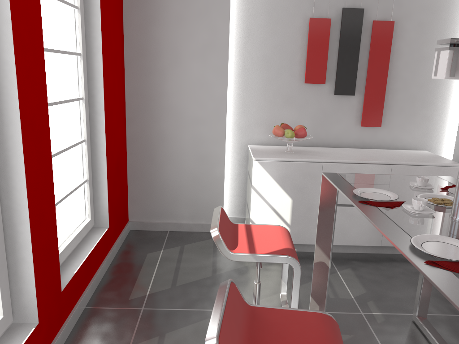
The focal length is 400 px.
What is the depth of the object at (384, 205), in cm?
183.2
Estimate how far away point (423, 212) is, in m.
1.76
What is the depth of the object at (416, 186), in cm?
217.1
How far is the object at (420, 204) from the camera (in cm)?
175.9
